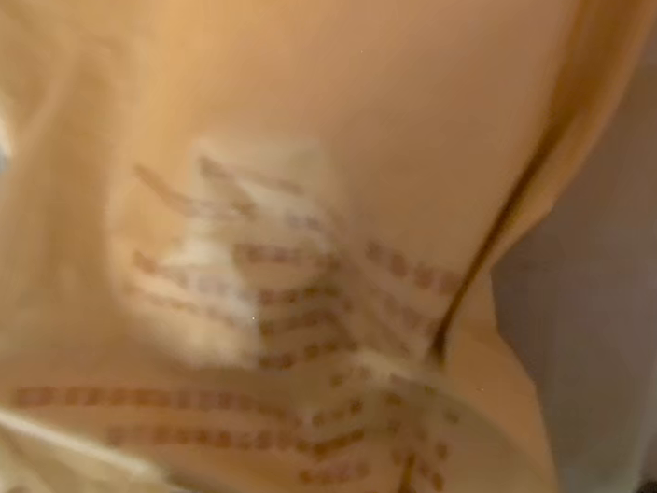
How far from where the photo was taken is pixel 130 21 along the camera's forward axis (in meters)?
0.078

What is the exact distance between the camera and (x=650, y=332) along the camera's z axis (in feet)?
0.293

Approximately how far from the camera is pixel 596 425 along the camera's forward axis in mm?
100

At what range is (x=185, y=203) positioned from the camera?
77mm

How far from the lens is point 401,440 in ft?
0.296

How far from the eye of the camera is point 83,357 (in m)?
0.087

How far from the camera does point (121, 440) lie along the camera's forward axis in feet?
0.283

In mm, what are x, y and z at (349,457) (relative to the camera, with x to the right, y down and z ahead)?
(4, 27, 91)

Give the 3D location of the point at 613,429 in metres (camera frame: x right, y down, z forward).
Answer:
(0.046, 0.027, 0.098)

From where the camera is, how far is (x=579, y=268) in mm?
97

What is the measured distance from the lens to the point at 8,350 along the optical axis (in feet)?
0.283

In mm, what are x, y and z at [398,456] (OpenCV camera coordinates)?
(10, 27, 91)
